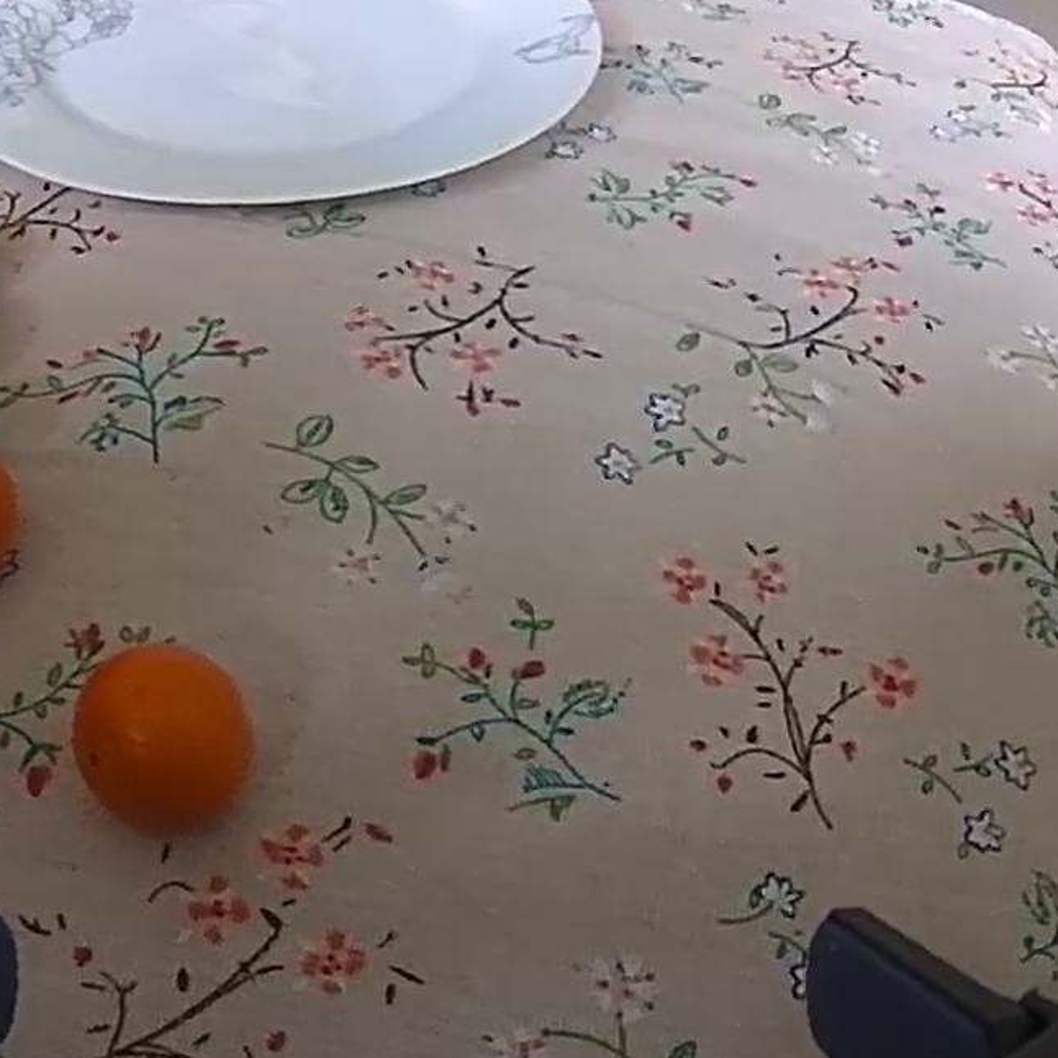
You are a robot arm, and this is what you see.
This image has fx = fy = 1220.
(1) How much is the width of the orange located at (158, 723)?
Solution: 29 millimetres.
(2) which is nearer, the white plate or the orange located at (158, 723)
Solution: The orange.
